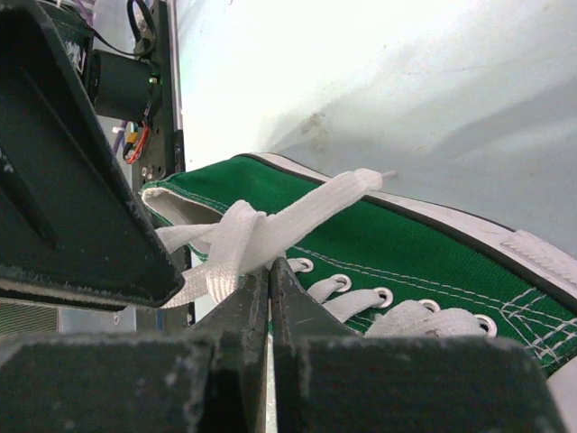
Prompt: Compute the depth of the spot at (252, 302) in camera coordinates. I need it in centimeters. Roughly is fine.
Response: 10 cm

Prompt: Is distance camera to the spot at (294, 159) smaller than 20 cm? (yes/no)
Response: No

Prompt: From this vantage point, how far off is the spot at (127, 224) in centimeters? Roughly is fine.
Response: 10 cm

